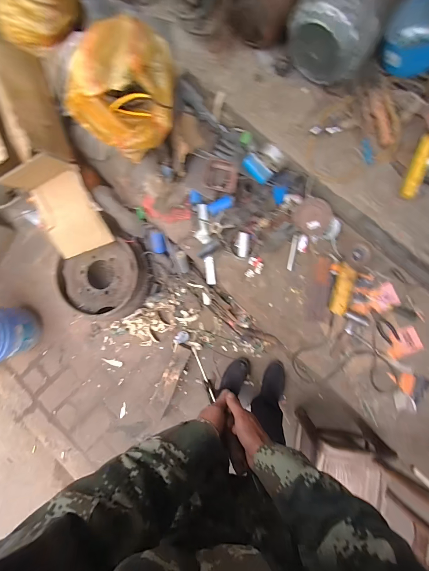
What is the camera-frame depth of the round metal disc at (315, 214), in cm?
110.5
